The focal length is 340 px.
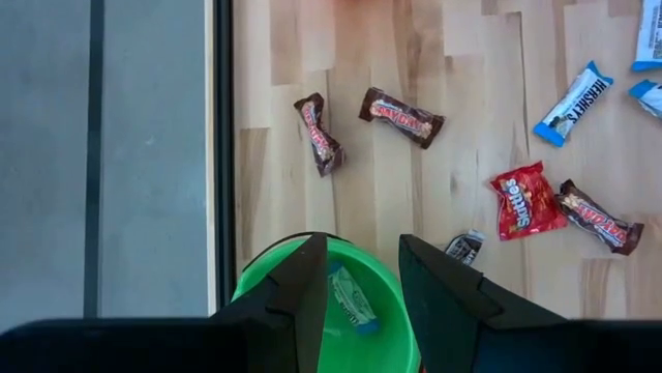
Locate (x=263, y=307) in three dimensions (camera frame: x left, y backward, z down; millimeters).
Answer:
(13, -61, 21)

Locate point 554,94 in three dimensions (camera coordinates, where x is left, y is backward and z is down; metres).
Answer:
(-0.249, -0.374, -0.107)

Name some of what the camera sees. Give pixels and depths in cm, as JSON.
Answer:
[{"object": "round green plastic bucket", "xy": [339, 348], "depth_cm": 38.6}]

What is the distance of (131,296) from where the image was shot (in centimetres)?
142.2

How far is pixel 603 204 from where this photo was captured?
0.361 meters

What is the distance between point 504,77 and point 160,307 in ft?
4.907

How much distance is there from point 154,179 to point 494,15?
1.407 meters

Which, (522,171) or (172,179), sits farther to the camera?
(172,179)

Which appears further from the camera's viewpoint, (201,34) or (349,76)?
(201,34)

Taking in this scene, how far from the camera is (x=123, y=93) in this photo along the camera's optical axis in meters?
1.471

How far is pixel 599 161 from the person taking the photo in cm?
36.3

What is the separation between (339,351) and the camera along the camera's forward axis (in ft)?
1.255

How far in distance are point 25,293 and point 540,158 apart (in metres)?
2.112

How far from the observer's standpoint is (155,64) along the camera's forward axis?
1439 millimetres

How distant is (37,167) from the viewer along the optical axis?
5.125 ft

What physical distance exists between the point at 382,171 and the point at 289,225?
0.136 m

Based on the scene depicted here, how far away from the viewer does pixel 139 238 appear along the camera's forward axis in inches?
56.06

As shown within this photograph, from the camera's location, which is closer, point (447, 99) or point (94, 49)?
point (447, 99)
